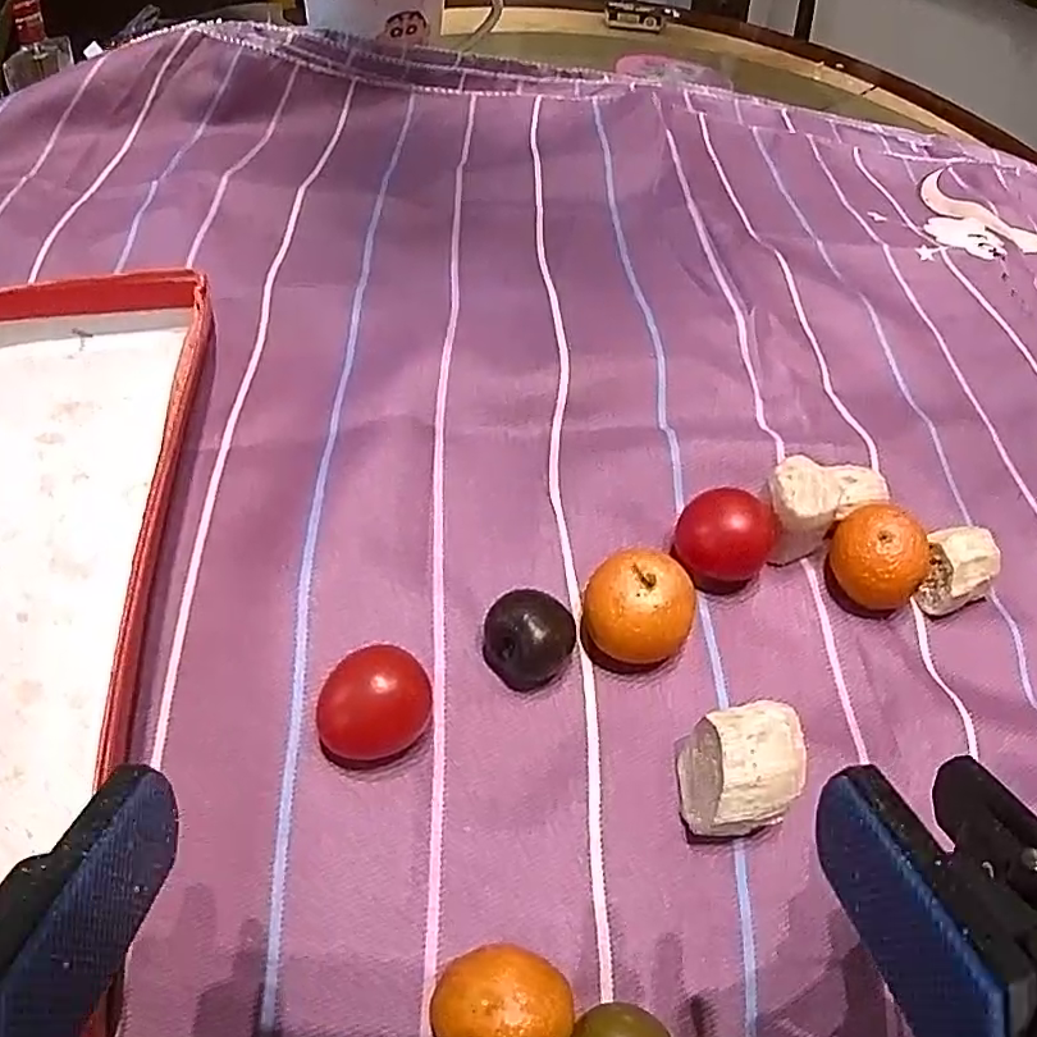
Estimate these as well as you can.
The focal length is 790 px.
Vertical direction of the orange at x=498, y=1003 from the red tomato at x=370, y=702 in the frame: down
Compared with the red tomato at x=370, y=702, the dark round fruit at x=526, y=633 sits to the right in the photo.
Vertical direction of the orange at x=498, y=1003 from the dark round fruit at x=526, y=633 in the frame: down
